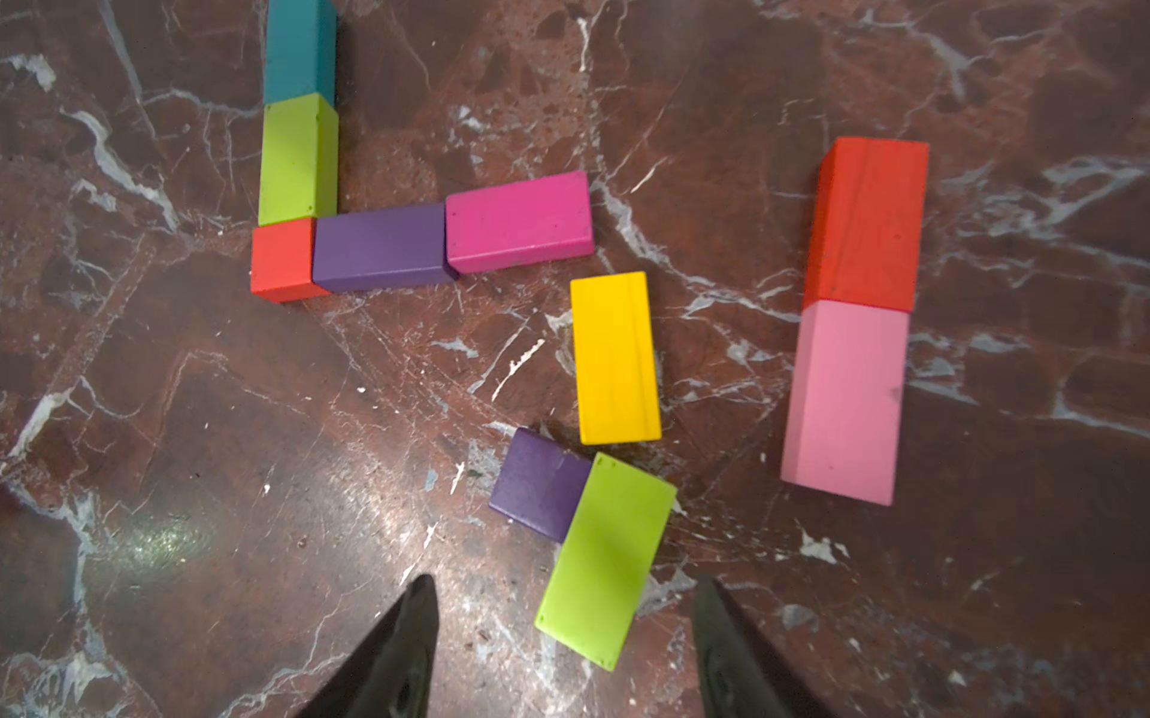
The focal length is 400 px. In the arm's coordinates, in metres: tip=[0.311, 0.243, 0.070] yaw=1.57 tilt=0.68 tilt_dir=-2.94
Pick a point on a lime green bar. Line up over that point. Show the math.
Lime green bar: pixel (608, 549)
Where the gripper would land: (585, 545)
Gap right in the image: about 0.008 m
Gap up in the image: about -0.001 m
Image right, in the arm's axes = (cos(yaw), sin(yaw)) = (cos(1.57), sin(1.57)) = (0.001, 1.000)
Image up, in the arm's axes = (-sin(yaw), cos(yaw)) = (-1.000, 0.001)
Move = gap right * image right + gap up * image up = 0.008 * (0.001, 1.000) + (-0.001) * (-1.000, 0.001) = (0.001, 0.008) m
New position = tip + move = (0.311, 0.243) + (0.001, 0.008) = (0.312, 0.251) m
Length of the move = sqrt(0.001^2 + 0.008^2) = 0.008 m
Lined up to begin with (within 0.02 m)? 0.008 < 0.02, so yes
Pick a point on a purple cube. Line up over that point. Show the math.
Purple cube: pixel (545, 472)
Where the gripper would land: (585, 545)
Gap right in the image: about -0.015 m
Gap up in the image: about 0.022 m
Image right, in the arm's axes = (cos(yaw), sin(yaw)) = (cos(1.57), sin(1.57)) = (0.001, 1.000)
Image up, in the arm's axes = (-sin(yaw), cos(yaw)) = (-1.000, 0.001)
Move = gap right * image right + gap up * image up = -0.015 * (0.001, 1.000) + 0.022 * (-1.000, 0.001) = (-0.022, -0.015) m
New position = tip + move = (0.311, 0.243) + (-0.022, -0.015) = (0.289, 0.228) m
Length of the move = sqrt((-0.022)^2 + (-0.015)^2) = 0.027 m
Lined up to begin with (within 0.02 m)? 0.027 >= 0.02, so no
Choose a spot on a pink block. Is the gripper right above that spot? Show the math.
Pink block: pixel (840, 447)
Where the gripper would land: (585, 545)
Gap right in the image: about 0.084 m
Gap up in the image: about 0.031 m
Image right, in the arm's axes = (cos(yaw), sin(yaw)) = (cos(1.57), sin(1.57)) = (0.001, 1.000)
Image up, in the arm's axes = (-sin(yaw), cos(yaw)) = (-1.000, 0.001)
Move = gap right * image right + gap up * image up = 0.084 * (0.001, 1.000) + 0.031 * (-1.000, 0.001) = (-0.031, 0.084) m
New position = tip + move = (0.311, 0.243) + (-0.031, 0.084) = (0.280, 0.327) m
Length of the move = sqrt((-0.031)^2 + 0.084^2) = 0.090 m
Lined up (within 0.02 m)? 0.090 >= 0.02, so no
